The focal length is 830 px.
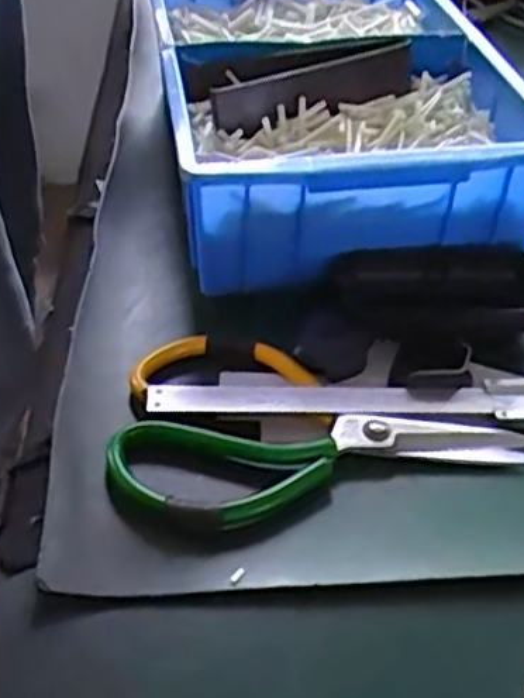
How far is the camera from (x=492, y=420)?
38.9 centimetres

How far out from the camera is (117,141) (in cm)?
57.3

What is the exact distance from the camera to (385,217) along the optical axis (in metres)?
0.445

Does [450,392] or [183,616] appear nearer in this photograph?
[183,616]

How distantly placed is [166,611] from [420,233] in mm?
247

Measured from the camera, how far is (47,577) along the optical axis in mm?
322

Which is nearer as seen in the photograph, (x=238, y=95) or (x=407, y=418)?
(x=407, y=418)

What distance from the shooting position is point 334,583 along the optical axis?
330 mm

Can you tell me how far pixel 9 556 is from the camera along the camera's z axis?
1.096 feet

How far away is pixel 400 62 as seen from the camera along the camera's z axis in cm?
51.6

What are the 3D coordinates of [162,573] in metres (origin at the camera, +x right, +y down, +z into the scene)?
(-0.040, 0.090, 0.331)

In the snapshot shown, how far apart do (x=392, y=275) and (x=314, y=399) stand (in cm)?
10.0

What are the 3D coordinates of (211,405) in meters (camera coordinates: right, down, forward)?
(-0.023, 0.026, 0.388)

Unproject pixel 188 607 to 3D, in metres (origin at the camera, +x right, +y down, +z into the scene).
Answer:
(-0.029, 0.101, 0.323)

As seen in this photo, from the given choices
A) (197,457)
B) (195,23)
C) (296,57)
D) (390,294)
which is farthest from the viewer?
(195,23)

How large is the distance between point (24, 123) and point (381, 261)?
28.78 inches

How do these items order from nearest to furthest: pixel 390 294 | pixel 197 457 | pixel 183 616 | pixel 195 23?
pixel 183 616, pixel 197 457, pixel 390 294, pixel 195 23

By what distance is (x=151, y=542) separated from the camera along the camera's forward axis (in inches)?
13.36

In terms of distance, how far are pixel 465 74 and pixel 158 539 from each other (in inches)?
13.95

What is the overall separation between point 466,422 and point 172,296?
6.97 inches

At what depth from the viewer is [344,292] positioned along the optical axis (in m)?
0.437

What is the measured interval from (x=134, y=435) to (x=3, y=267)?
1.788 ft

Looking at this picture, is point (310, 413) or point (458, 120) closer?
point (310, 413)
